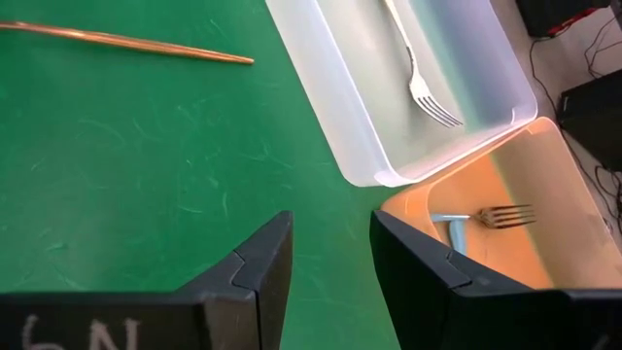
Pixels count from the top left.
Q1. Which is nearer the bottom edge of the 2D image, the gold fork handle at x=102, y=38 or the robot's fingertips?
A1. The robot's fingertips are closer to the bottom edge than the gold fork handle at x=102, y=38.

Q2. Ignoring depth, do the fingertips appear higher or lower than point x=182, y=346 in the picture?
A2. In the picture, the fingertips appear higher than point x=182, y=346.

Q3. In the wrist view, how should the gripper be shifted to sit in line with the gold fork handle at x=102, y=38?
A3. Roughly 15.0 cm left and 6.7 cm up.

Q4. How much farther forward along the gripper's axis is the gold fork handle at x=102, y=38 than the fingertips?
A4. 13.3 cm from the fingertips.

